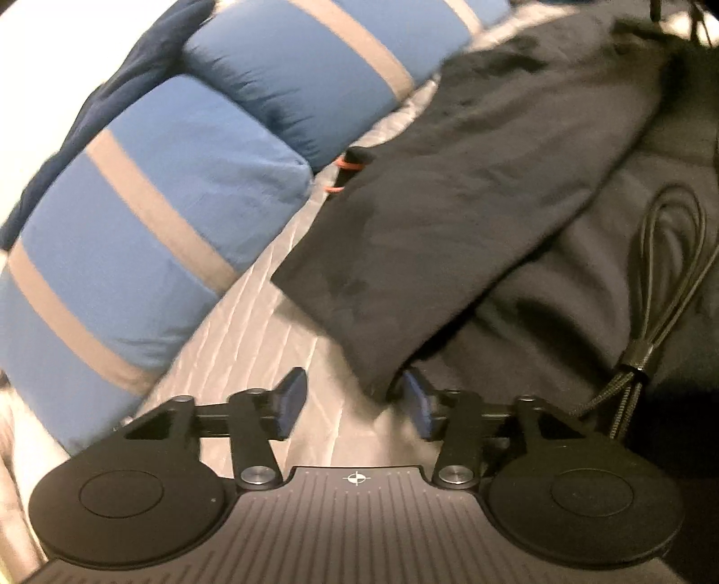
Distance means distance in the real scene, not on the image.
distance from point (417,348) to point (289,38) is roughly 45 centimeters
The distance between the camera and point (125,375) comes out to 37 centimeters.
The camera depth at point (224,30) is 34 centimeters.
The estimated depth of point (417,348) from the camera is 16 centimeters.
